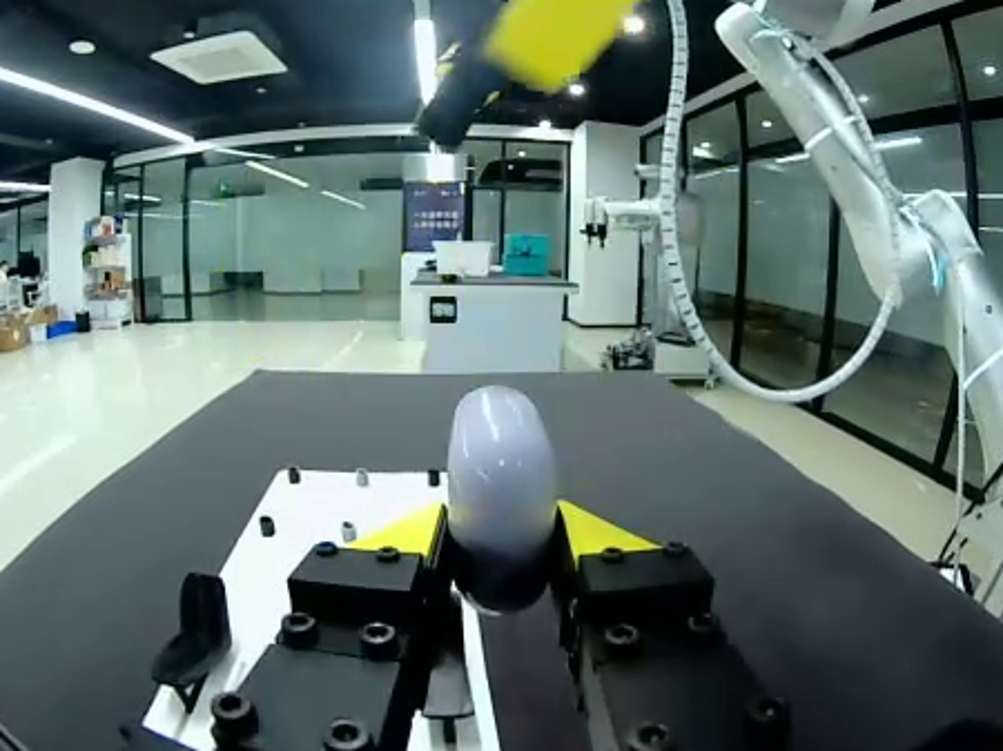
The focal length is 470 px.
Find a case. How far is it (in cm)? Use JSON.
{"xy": [500, 493], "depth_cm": 9.6}
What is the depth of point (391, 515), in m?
0.32
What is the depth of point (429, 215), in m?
4.09
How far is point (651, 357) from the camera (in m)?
3.07
